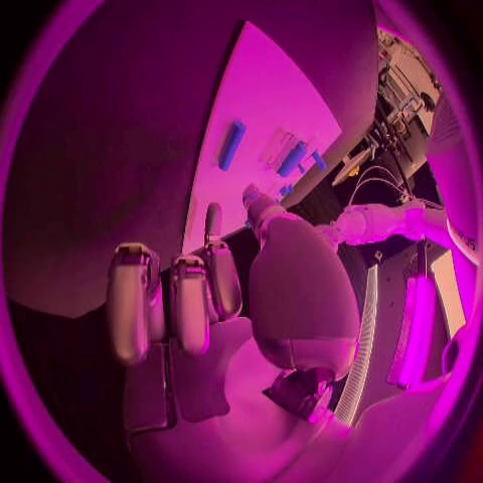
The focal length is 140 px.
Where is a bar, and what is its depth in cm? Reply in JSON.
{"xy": [232, 143], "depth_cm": 12.9}
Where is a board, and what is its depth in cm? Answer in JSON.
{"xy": [262, 91], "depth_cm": 10.6}
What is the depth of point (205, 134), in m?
0.119
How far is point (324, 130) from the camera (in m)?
0.224
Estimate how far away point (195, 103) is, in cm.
9.0
